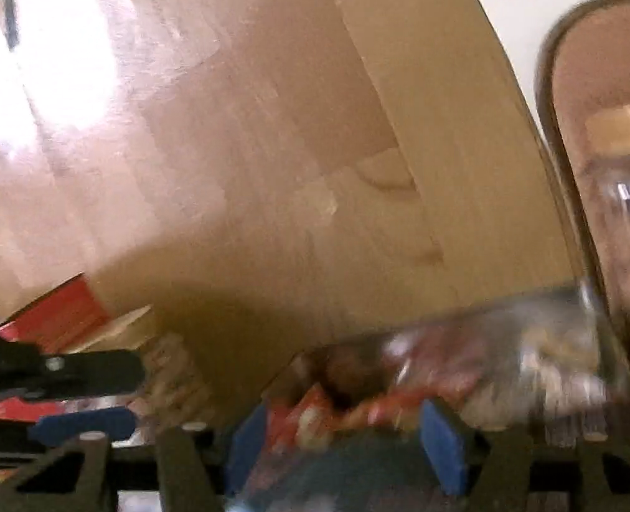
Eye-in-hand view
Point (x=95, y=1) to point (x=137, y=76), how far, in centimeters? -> Around 9.3 centimeters
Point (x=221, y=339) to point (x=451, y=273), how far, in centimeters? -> Around 20.6 centimeters
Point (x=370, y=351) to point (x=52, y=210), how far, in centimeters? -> Around 35.6 centimeters
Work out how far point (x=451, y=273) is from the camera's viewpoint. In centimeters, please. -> Around 31.5 centimeters
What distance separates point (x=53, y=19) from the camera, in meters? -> Around 0.356 meters
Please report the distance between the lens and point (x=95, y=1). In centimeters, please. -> Around 33.3 centimeters
